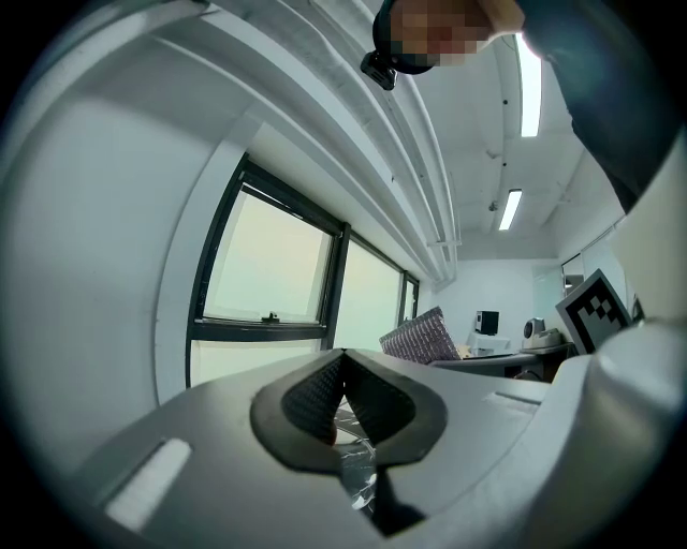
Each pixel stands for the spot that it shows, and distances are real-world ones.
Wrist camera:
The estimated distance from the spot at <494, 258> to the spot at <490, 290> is 78 centimeters.
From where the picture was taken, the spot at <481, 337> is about 240 centimeters away.
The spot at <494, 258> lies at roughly 307 centimeters from the camera.
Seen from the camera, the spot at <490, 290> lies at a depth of 298 centimeters.
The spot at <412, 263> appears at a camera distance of 218 centimeters.
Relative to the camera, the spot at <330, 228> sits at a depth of 121 centimeters.
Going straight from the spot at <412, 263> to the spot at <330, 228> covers 146 centimeters.
